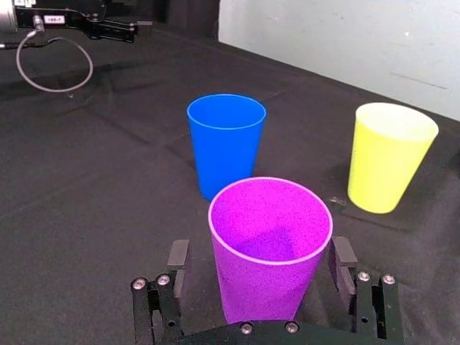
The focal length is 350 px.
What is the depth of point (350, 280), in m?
0.153
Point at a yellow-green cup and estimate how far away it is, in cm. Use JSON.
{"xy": [393, 147], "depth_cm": 25.9}
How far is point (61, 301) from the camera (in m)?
0.217
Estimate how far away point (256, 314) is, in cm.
17.9
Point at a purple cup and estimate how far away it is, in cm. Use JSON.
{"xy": [271, 226], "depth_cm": 22.0}
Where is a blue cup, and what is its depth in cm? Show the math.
Location: (222, 111)
Opposite edges: (194, 150), (259, 139)
Apparent size = sqrt((259 - 194)^2 + (150 - 139)^2) = 66 px
Actual size: about 5.4 cm
Depth = focal length * actual size / apparent size = 350 * 5.4 / 66 = 28.6 cm
